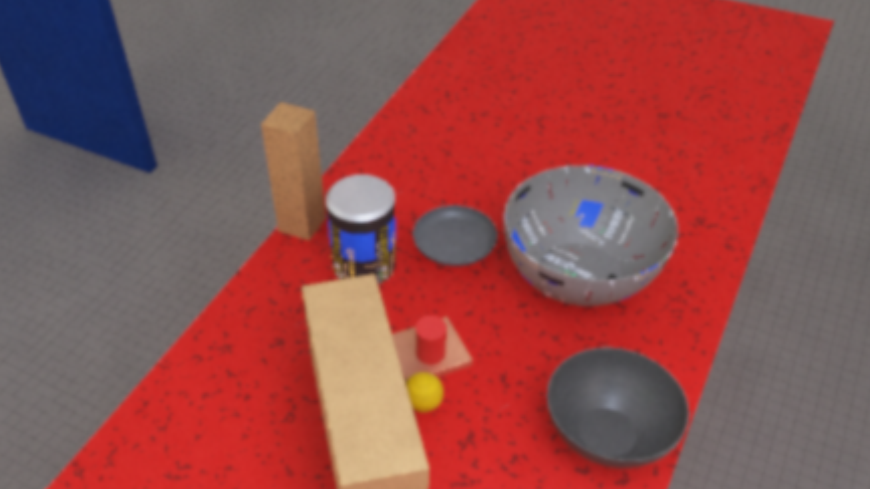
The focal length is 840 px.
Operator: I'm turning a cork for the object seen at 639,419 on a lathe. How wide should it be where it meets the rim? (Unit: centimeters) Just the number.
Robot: 12.4
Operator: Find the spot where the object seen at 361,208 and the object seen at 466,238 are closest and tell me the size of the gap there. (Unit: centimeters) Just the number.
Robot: 2.6
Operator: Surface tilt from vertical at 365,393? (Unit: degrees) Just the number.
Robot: 90
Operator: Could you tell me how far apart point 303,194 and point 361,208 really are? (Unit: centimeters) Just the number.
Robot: 10.3
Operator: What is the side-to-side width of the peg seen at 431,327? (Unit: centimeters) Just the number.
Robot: 3.2
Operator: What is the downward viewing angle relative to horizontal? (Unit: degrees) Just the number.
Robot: 44
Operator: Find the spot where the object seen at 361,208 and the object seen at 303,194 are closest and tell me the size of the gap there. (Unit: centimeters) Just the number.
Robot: 4.4
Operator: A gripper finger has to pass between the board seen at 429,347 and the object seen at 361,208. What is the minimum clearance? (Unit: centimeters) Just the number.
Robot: 7.8
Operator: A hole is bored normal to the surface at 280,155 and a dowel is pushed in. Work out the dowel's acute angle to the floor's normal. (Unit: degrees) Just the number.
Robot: 90
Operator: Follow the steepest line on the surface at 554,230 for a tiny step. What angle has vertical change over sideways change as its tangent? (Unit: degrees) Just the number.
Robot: 47
